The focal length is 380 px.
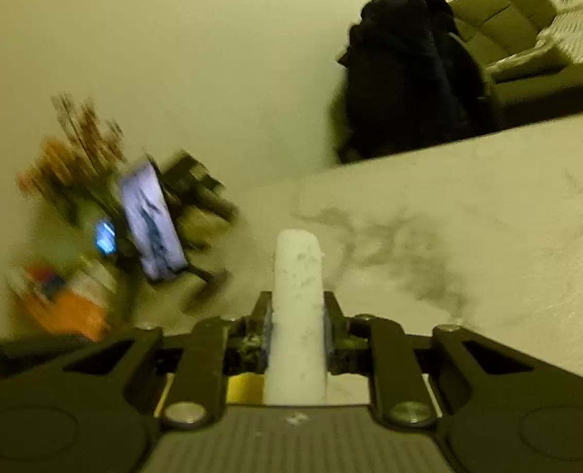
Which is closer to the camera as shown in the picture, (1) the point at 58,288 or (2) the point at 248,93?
(1) the point at 58,288

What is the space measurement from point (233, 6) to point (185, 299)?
2.919 feet

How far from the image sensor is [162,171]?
0.71m

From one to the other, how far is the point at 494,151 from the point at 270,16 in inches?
37.42

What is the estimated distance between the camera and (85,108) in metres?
0.67

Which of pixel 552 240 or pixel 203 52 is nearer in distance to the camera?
pixel 552 240

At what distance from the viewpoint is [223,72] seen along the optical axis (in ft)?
3.18

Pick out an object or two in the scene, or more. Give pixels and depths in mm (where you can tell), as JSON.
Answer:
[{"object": "chair", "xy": [407, 79], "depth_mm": 921}, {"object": "sponge", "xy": [296, 275]}]

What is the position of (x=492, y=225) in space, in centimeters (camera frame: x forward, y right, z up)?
(26.7, 15.4, 0.6)

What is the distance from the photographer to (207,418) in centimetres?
5.5

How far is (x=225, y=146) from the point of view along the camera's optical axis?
987 millimetres

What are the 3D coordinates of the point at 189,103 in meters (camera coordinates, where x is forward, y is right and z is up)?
(0.924, -0.265, 0.337)

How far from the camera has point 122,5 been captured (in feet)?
2.62

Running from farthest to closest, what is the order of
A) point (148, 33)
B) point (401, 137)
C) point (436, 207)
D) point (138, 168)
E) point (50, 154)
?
point (401, 137)
point (148, 33)
point (50, 154)
point (138, 168)
point (436, 207)

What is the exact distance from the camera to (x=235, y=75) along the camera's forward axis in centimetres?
99.0

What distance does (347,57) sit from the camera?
1035 mm

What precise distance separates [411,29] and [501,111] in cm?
31.6

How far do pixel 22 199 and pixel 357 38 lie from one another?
3.191 feet
